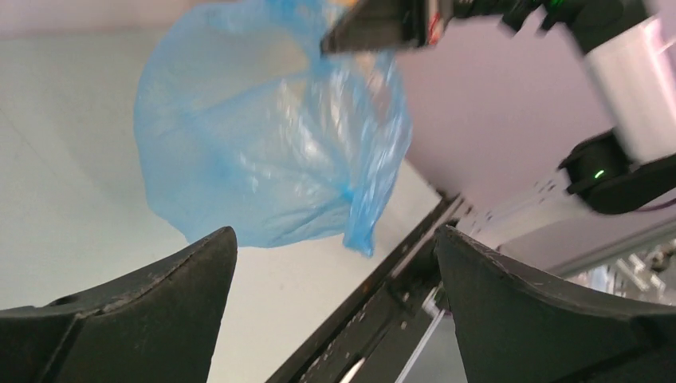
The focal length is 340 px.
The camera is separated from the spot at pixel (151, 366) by 82 mm.
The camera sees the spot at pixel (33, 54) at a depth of 568 mm.
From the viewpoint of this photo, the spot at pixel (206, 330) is 115 mm away.
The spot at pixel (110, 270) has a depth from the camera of 457 mm.
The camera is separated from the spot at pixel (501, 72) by 746 mm.
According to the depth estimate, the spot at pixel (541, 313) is 73 mm from the camera.
